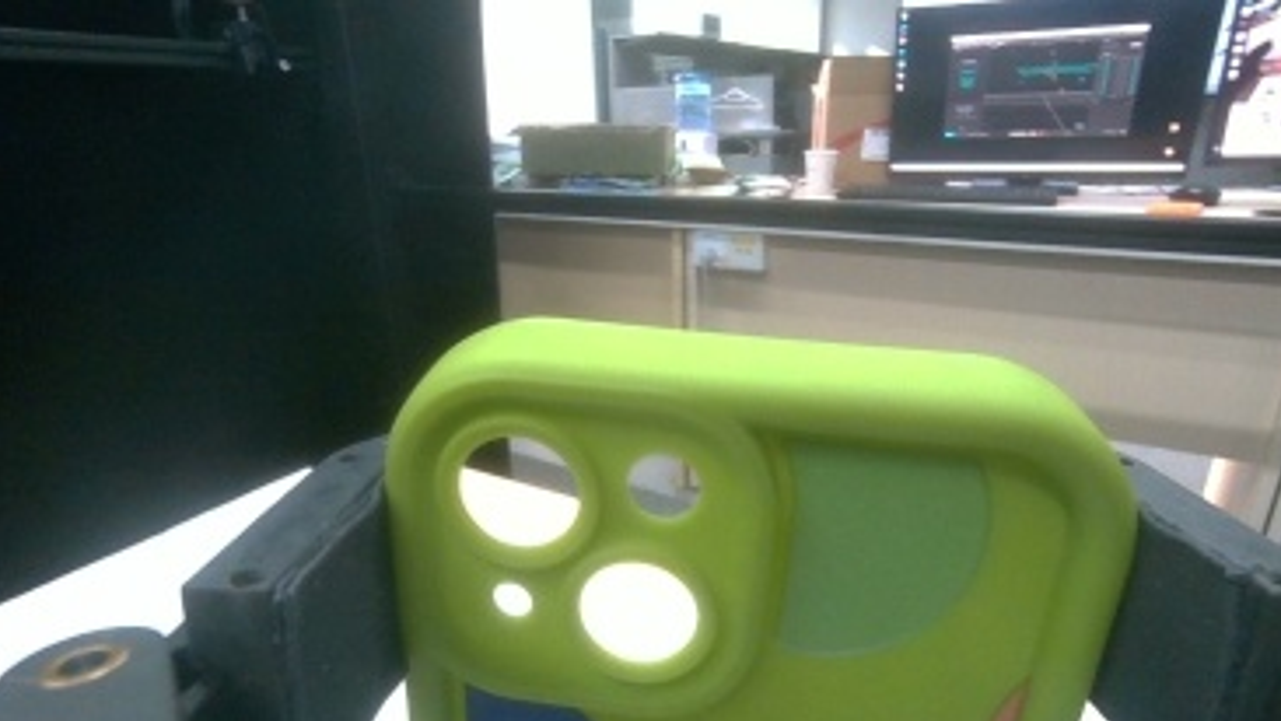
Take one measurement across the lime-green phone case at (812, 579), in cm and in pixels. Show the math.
Real size ≈ 6.9 cm
Opposite edges: (400, 579), (1121, 579)
Size in pixels = 1121 − 400 = 721 px
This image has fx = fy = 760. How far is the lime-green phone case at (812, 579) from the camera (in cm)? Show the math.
Distance = focal length × real size ÷ size in pixels = 760 × 6.9 ÷ 721 = 7.3 cm
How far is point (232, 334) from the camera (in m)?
1.295
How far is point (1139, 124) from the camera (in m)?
1.564
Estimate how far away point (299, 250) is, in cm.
142.6
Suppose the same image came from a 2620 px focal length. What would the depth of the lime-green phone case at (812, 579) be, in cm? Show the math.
Distance = focal length × real size ÷ size in pixels = 2620 × 6.9 ÷ 721 = 25.1 cm
